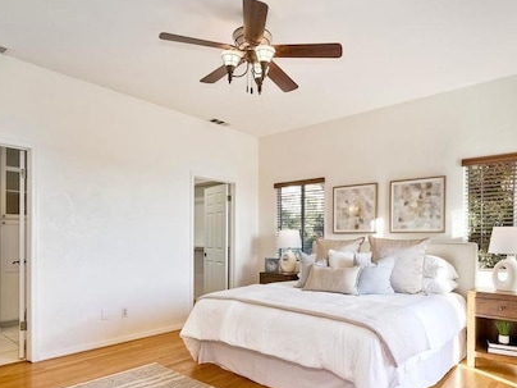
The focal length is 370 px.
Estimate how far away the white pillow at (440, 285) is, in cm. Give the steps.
Endpoints: (423, 286), (457, 286)
Real size ≈ 31.7 cm
Size in the image = 457 - 423 = 34 px
Distance from the camera = focal length * real size / size in the image = 370 * 31.7 / 34 = 345.0 cm
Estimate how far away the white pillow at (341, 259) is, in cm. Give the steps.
Endpoints: (327, 258), (354, 261)
Real size ≈ 28.1 cm
Size in the image = sqrt((354 - 327)^2 + (261 - 258)^2) = 27 px
Distance from the camera = focal length * real size / size in the image = 370 * 28.1 / 27 = 385.1 cm
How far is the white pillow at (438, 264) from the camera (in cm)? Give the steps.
Endpoints: (423, 271), (458, 274)
Real size ≈ 34.0 cm
Size in the image = sqrt((458 - 423)^2 + (274 - 271)^2) = 35 px
Distance from the camera = focal length * real size / size in the image = 370 * 34.0 / 35 = 359.4 cm
